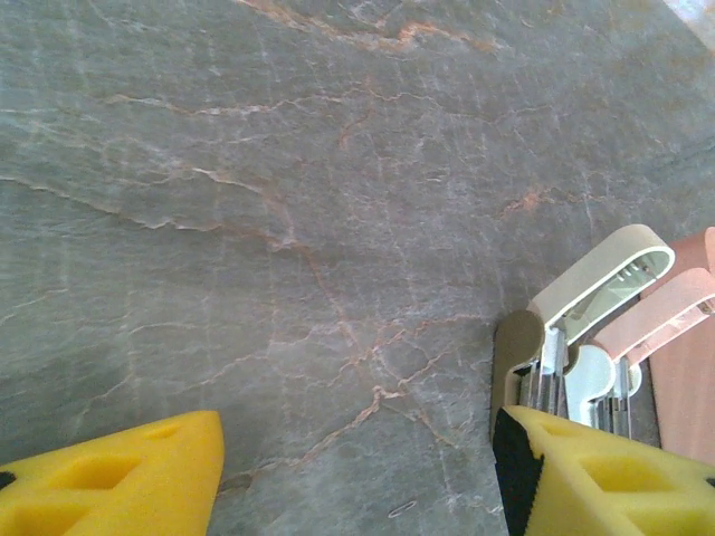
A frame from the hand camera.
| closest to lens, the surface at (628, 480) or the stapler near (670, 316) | the surface at (628, 480) |
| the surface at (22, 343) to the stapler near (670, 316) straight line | 240 mm |
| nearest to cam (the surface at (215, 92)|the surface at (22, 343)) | the surface at (22, 343) |
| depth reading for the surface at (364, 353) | 167 mm |
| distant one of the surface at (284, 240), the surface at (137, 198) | the surface at (284, 240) |
